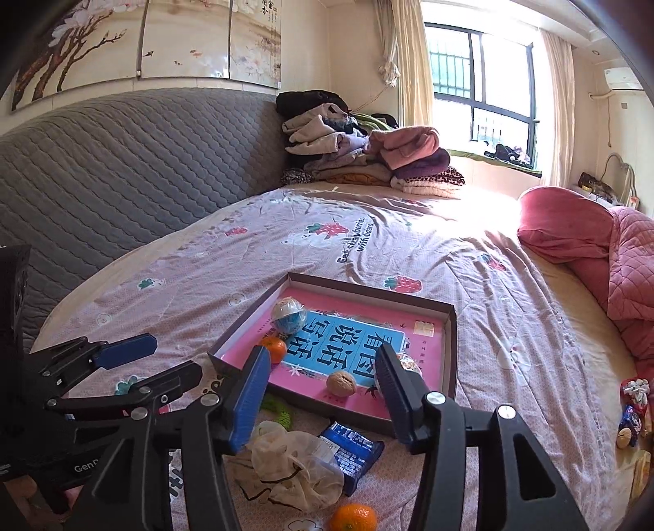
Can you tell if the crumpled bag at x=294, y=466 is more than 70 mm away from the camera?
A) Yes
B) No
A) Yes
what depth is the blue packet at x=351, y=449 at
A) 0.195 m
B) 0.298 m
A) 0.195 m
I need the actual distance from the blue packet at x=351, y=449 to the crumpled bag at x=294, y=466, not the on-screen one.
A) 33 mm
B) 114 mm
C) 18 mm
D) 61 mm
D) 61 mm
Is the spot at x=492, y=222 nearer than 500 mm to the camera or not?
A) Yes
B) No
B) No
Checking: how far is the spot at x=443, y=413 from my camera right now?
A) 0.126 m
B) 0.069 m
B) 0.069 m
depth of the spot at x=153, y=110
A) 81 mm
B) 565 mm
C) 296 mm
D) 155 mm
B) 565 mm
